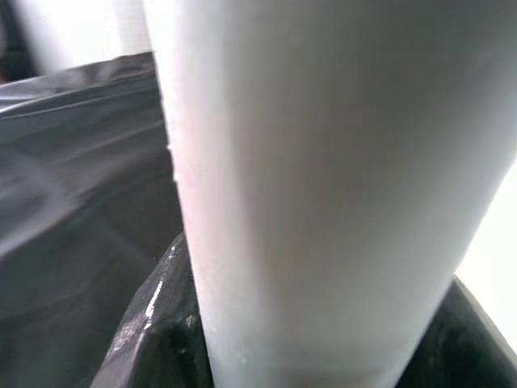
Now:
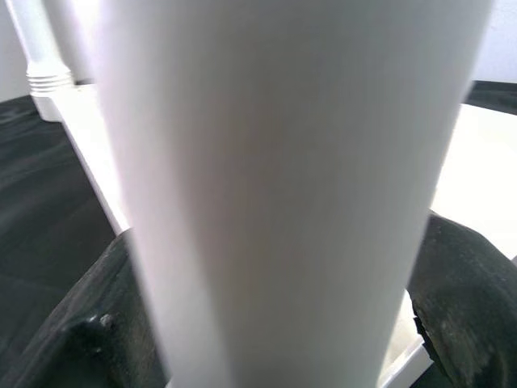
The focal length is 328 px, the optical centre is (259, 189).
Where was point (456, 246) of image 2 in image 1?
on the gripper
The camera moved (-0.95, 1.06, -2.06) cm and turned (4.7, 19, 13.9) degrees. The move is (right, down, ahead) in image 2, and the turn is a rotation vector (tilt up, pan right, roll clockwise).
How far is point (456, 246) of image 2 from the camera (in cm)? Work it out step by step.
Match in image 1: it moves with the camera, so can't triangulate
Estimated depth ≈ 6.7 cm
